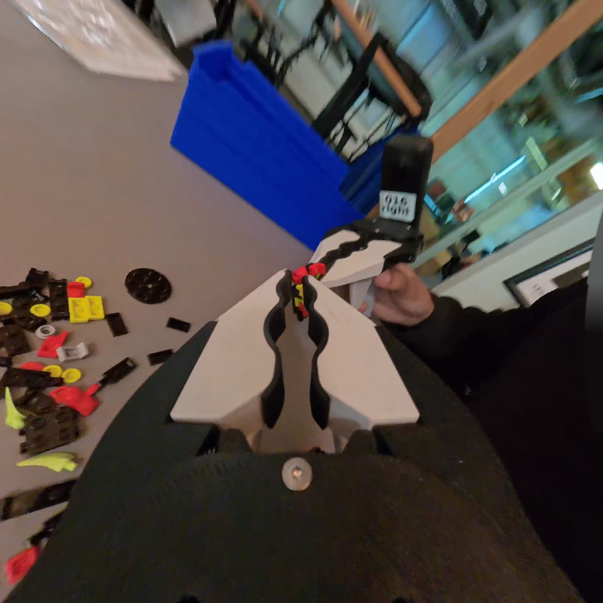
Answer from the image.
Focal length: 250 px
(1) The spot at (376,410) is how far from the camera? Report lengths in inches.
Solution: Close to 2.6 in.
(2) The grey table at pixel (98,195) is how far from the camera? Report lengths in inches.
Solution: Close to 8.3 in.
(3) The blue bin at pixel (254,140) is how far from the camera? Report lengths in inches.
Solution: Close to 12.1 in.
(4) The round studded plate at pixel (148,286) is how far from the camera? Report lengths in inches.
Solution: Close to 7.7 in.
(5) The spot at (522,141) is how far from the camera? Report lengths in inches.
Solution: Close to 164.8 in.
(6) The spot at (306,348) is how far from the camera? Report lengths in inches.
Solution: Close to 11.4 in.
